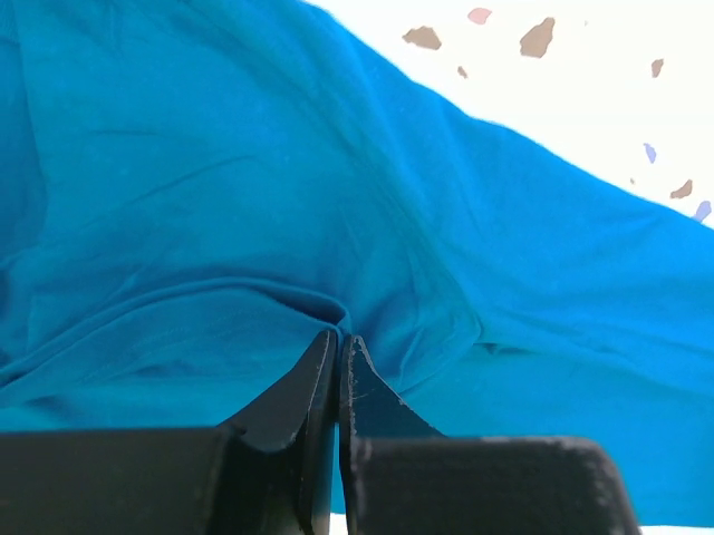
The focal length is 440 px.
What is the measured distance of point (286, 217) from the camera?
18.7 cm

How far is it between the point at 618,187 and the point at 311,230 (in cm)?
16.9

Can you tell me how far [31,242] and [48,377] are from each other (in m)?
0.05

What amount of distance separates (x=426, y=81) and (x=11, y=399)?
8.37 inches

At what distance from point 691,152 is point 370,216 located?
0.633 feet

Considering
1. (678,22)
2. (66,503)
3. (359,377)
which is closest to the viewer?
(66,503)

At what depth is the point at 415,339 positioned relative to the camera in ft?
0.68

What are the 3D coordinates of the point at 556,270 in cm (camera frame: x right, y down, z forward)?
(9.8, 0.0, 22.1)

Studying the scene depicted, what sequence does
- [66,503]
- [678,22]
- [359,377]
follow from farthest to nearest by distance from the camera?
1. [678,22]
2. [359,377]
3. [66,503]

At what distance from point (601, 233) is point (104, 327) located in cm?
23.8

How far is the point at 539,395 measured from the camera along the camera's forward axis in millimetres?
242

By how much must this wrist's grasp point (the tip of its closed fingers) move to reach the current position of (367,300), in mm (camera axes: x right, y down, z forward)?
(10, -11, 54)

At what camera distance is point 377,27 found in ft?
0.60

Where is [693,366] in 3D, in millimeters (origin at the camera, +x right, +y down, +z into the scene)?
(209, 60, 273)

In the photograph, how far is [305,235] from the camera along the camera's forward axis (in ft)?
0.63

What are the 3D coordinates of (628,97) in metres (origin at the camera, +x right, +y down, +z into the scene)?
(0.138, -0.091, 0.224)

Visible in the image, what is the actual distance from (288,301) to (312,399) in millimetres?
107

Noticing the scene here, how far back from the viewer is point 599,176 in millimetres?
230

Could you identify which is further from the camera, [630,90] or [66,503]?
[630,90]

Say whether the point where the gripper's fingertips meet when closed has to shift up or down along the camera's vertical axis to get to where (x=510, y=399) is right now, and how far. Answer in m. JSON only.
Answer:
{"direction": "down", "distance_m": 0.046}

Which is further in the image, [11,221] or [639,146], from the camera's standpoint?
[639,146]

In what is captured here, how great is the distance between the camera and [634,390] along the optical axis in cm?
26.5

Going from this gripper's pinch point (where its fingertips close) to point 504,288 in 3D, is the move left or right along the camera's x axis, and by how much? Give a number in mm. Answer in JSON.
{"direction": "right", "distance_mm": 78}

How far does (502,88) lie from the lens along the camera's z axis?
0.20 metres

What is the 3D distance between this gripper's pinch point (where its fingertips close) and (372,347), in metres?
0.06

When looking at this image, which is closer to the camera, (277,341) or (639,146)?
(277,341)

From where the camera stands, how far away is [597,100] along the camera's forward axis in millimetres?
220
